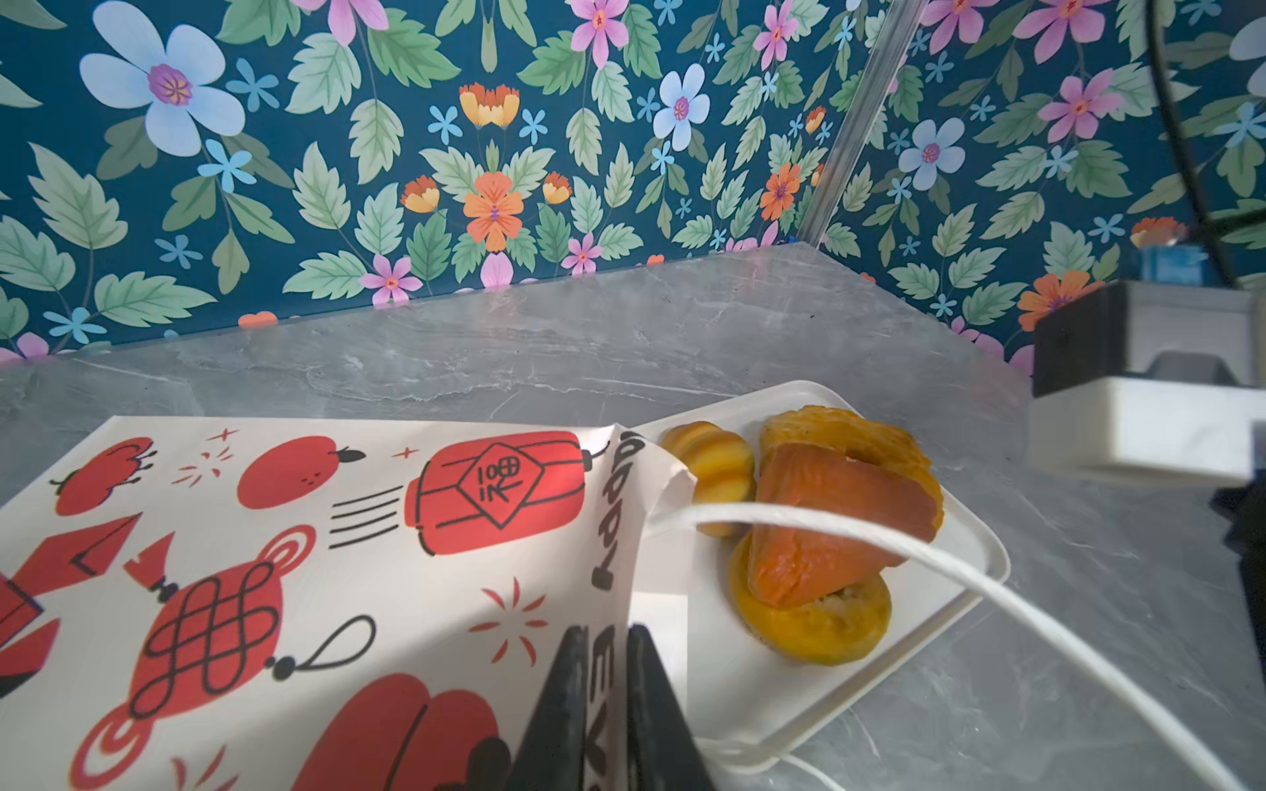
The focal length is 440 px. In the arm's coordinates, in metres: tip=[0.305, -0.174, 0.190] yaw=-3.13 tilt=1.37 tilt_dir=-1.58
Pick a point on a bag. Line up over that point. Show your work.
Bag: pixel (274, 548)
Going straight down, the gripper lands at: (604, 656)
Error right in the picture ≈ -0.099 m
Error up in the picture ≈ 0.039 m
Picture right, in the arm's axes = (cos(yaw), sin(yaw)) = (cos(-3.13), sin(-3.13)) = (-1.000, -0.012)
Picture up, in the arm's axes = (-sin(yaw), cos(yaw)) = (0.012, -1.000)
Move = error right × picture right + error up × picture up = -0.099 × (-1.000, -0.012) + 0.039 × (0.012, -1.000) = (0.099, -0.038) m
Target = tip + move = (0.305, -0.174) + (0.099, -0.038) = (0.404, -0.212) m
Length of the move = √(0.099² + (-0.038)²) = 0.106 m
Lined up before moving (within 0.02 m)? 0.106 ≥ 0.02, so no
